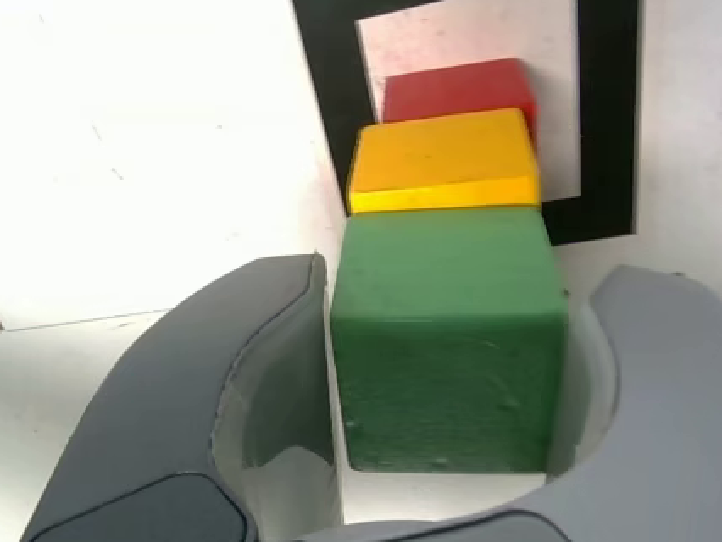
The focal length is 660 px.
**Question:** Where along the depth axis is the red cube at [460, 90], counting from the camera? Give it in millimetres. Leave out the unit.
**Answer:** 191

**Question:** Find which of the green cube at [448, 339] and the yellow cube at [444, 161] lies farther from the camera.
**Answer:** yellow cube

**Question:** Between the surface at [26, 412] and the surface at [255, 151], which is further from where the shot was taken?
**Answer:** surface at [26, 412]

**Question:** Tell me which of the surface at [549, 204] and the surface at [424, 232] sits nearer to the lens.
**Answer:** surface at [424, 232]

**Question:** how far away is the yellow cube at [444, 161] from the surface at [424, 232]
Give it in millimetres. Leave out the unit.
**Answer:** 25

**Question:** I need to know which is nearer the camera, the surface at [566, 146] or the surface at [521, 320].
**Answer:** surface at [521, 320]

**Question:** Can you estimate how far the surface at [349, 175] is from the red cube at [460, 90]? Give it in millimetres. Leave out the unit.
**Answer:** 53

